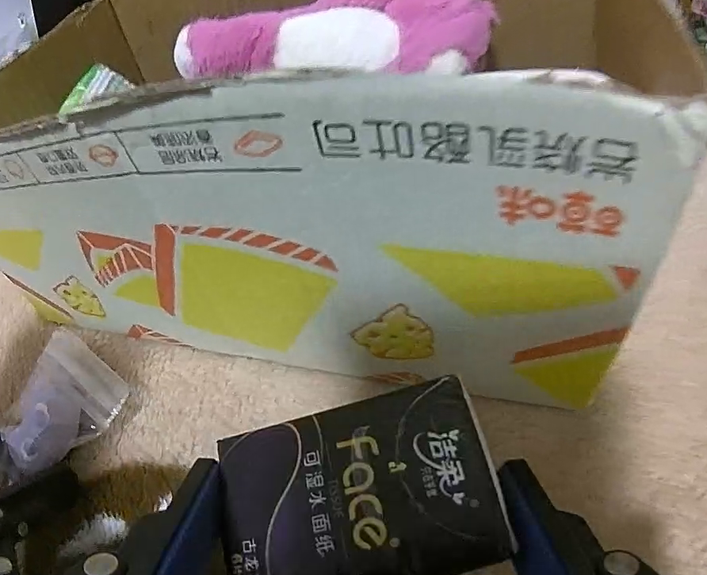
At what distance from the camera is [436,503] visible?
0.09 m

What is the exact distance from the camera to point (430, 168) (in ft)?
0.28

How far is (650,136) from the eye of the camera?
0.214 ft

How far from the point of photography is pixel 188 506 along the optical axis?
0.09 meters

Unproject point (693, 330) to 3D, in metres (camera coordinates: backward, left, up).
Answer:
(-0.155, -0.131, -0.013)

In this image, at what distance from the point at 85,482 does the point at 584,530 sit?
172mm

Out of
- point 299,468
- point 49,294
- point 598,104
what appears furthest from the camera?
point 49,294

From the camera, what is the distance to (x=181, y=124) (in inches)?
3.53

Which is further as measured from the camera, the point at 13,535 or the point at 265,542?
the point at 13,535

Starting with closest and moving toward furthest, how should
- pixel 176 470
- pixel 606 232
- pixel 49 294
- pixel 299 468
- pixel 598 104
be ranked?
pixel 598 104 → pixel 606 232 → pixel 299 468 → pixel 176 470 → pixel 49 294

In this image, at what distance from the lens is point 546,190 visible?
0.08m

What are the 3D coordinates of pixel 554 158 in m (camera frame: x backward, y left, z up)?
(-0.075, -0.033, 0.022)

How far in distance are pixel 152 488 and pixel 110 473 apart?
2.1 centimetres

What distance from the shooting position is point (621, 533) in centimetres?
11.9

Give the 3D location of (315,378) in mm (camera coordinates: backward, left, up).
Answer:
(-168, 13, -31)

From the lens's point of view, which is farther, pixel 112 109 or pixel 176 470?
pixel 176 470

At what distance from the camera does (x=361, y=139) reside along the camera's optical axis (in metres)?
0.08

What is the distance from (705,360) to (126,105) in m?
0.20

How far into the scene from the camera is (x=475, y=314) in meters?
0.12

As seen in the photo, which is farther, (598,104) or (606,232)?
(606,232)

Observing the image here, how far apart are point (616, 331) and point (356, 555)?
3.13 inches

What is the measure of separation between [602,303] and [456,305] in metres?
0.04
